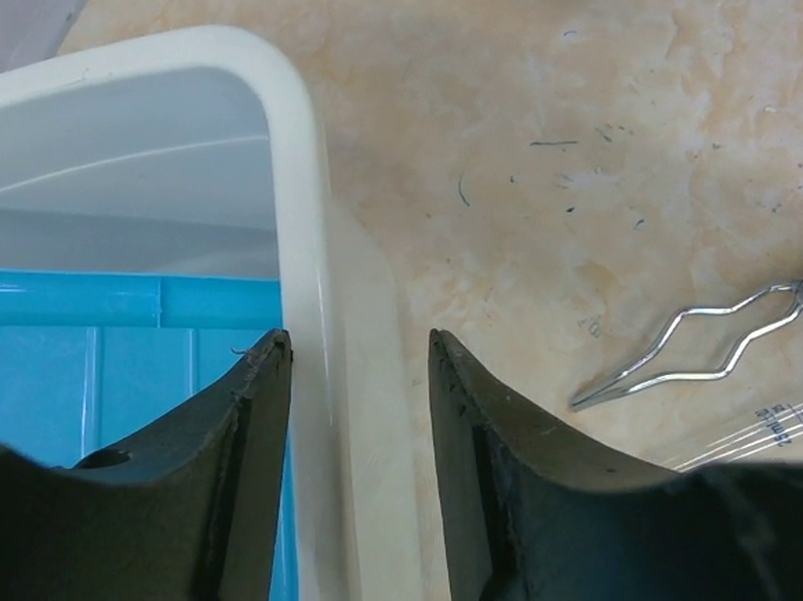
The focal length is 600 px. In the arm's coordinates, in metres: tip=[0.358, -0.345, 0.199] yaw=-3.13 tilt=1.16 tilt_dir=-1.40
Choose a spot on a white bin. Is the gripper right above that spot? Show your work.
White bin: at (108, 160)
Where the gripper would land: (479, 389)
Offset right in the image ≈ -0.124 m
Offset up in the image ≈ 0.086 m
Image right, in the arm's axes = (cos(yaw), sin(yaw)) = (cos(-3.13), sin(-3.13)) = (-1.000, -0.012)
Image up, in the arm's axes = (-sin(yaw), cos(yaw)) = (0.012, -1.000)
Move = offset right × image right + offset up × image up = -0.124 × (-1.000, -0.012) + 0.086 × (0.012, -1.000) = (0.125, -0.085) m
New position = tip + move = (0.358, -0.345) + (0.125, -0.085) = (0.483, -0.430) m
Distance to move = √(0.125² + (-0.085)²) = 0.151 m
Lined up (within 0.02 m)? 0.151 ≥ 0.02, so no
